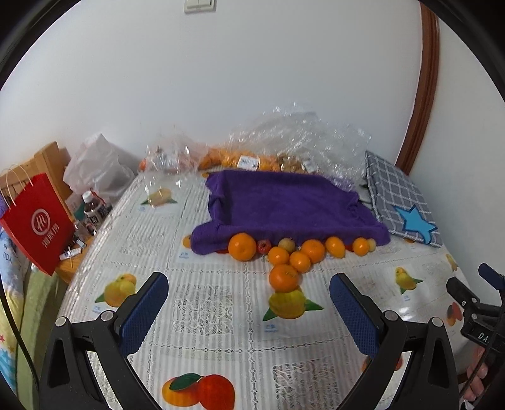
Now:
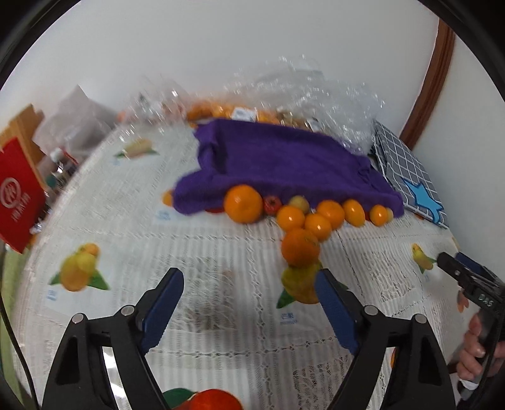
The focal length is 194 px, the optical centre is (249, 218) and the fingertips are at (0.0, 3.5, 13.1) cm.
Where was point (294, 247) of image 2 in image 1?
[277, 279]
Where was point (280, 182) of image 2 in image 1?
[273, 227]
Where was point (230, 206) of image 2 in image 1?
[232, 249]
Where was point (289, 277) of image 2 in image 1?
[274, 299]
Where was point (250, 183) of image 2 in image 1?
[247, 231]
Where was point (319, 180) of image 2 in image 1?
[308, 221]
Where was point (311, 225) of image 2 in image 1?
[293, 261]
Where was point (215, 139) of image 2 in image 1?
[222, 192]
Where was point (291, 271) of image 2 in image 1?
[276, 295]
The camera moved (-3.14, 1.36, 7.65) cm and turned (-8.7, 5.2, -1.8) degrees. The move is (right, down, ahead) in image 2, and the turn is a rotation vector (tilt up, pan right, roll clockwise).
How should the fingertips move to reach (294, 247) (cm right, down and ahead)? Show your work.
Match in image 1: (277, 279)
Lens distortion: small
Without the rotation = (277, 279) rotated by (8.7, -5.2, 1.8) degrees = (257, 248)
Parallax in x = 257 - 294 = -37 px
Pixels from centre = 257 - 249 = 8 px
Depth = (focal length * move right - pixels from centre * move ahead) / parallax = (194 * (-3.14) - 8 * 7.65) / (-37) = (-609.16 - 61.2) / (-37) = -670.36 / (-37) = 18.1 cm
Right of the camera = (x - centre x) * depth / focal length = (294 - 249) * 18.1 / 194 = 4.2 cm
Down from the camera = (y - centre y) * depth / focal length = (247 - 218) * 18.1 / 194 = 2.7 cm
Offset = (right, down, depth) - fingertips = (4.2, 2.7, 18.1) - (0.0, 3.5, 13.1) = (4.2, -0.8, 5.0) cm
Is that point where the fingertips would close? no
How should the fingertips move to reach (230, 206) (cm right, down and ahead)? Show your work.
Match in image 1: (232, 249)
Lens distortion: small
Without the rotation = (232, 249) rotated by (8.7, -5.2, 1.8) degrees = (214, 219)
Parallax in x = 214 - 230 = -16 px
Pixels from centre = 214 - 249 = -35 px
Depth = (focal length * move right - pixels from centre * move ahead) / parallax = (194 * (-3.14) - (-35) * 7.65) / (-16) = (-609.16 - (-267.75)) / (-16) = -341.41 / (-16) = 21.3 cm
Right of the camera = (x - centre x) * depth / focal length = (230 - 249) * 21.3 / 194 = -2.1 cm
Down from the camera = (y - centre y) * depth / focal length = (206 - 218) * 21.3 / 194 = -1.3 cm
Offset = (right, down, depth) - fingertips = (-2.1, -1.3, 21.3) - (0.0, 3.5, 13.1) = (-2.1, -4.8, 8.2) cm
Is that point where the fingertips would close? no
